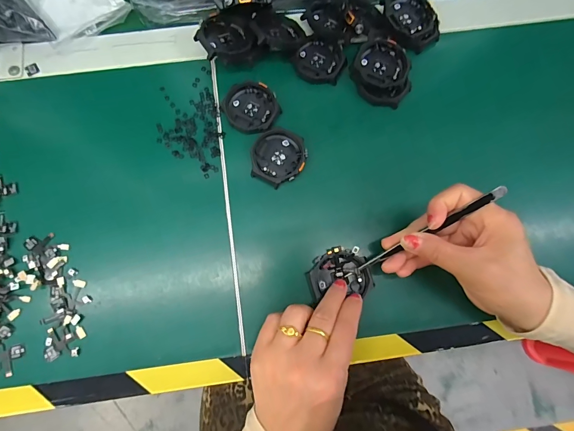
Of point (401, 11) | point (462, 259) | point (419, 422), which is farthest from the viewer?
point (419, 422)

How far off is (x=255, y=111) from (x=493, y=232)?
0.223 meters

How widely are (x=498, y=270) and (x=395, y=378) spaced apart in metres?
0.288

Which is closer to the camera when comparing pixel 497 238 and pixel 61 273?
pixel 497 238

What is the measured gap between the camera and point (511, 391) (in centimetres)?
100.3

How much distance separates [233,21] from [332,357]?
0.306 metres

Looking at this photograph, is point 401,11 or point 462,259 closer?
point 462,259

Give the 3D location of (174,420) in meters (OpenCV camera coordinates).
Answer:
(-0.329, 0.599, 0.953)

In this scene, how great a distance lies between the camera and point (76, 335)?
0.270 meters

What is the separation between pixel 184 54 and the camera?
1.070 ft

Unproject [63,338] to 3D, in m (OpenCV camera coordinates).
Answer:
(-0.186, 0.103, 0.269)

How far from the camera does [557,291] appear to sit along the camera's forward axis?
0.780 feet

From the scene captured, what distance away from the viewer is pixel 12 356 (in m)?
0.264

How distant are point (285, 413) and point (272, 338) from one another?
0.050 meters

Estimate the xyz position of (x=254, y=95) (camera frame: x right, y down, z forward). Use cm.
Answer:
(-3.2, -11.7, 31.7)

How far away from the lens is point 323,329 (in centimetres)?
24.0

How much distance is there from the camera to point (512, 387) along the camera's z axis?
1.005 metres

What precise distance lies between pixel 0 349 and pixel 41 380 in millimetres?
44

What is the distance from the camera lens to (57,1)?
0.344m

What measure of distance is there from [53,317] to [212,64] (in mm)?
271

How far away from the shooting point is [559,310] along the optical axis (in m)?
0.235

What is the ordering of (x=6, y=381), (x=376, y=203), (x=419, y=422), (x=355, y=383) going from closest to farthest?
(x=6, y=381), (x=419, y=422), (x=355, y=383), (x=376, y=203)

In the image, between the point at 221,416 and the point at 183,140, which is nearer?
the point at 183,140
